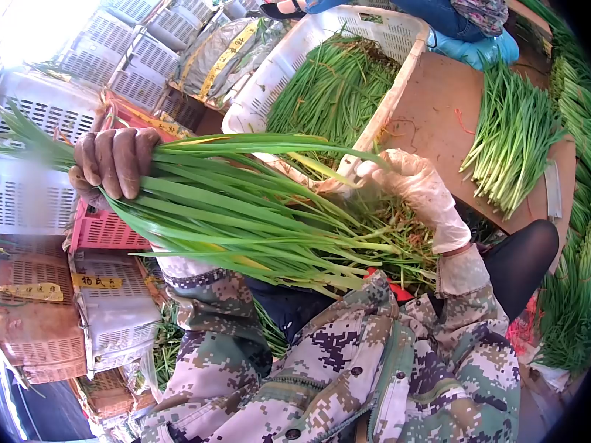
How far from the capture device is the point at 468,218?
53.5 cm

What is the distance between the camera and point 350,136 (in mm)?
647

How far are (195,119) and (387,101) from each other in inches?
50.45

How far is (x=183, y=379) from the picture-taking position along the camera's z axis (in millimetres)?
190

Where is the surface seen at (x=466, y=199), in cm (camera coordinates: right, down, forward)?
(38.3, -4.6, 40.0)

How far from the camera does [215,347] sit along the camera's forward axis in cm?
24.0

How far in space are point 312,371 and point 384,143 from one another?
508 millimetres

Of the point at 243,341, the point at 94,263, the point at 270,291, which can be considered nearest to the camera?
the point at 243,341

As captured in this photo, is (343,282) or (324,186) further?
(324,186)

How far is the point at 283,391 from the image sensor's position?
0.638ft

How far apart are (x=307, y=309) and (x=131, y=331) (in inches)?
25.80

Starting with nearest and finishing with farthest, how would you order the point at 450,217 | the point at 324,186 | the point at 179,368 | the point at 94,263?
the point at 179,368, the point at 450,217, the point at 324,186, the point at 94,263

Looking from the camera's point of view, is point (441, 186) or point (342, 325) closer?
point (441, 186)

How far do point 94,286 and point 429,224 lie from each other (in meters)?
0.934

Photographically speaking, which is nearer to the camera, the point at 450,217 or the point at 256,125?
the point at 450,217

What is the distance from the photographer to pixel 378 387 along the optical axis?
181 millimetres

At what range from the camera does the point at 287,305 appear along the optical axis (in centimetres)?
42.5

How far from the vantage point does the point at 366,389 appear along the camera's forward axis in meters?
0.187

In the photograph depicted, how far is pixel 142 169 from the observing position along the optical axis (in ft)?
0.494

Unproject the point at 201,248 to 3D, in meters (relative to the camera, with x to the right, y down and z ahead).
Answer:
(-0.086, 0.026, 0.196)

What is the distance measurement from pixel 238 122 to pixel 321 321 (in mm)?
654

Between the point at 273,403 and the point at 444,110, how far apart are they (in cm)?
67.4

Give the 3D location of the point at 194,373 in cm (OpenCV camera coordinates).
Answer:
(-11.0, 17.4, 19.6)
